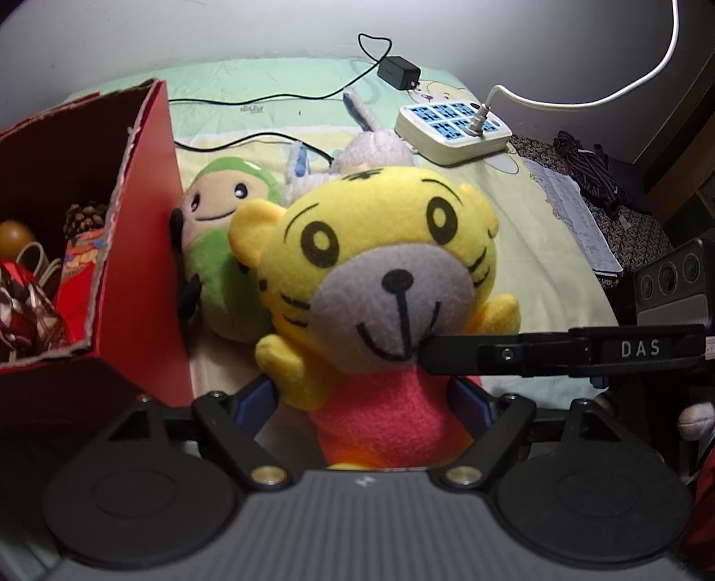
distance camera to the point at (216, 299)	17.7 cm
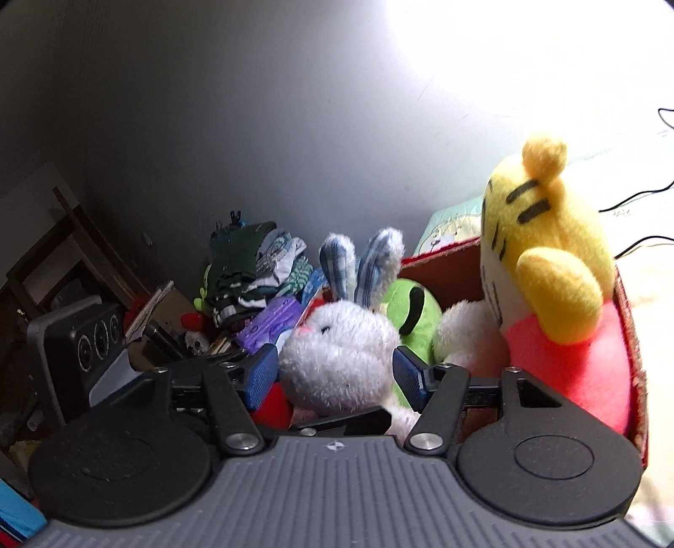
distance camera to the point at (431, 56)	47.2 cm
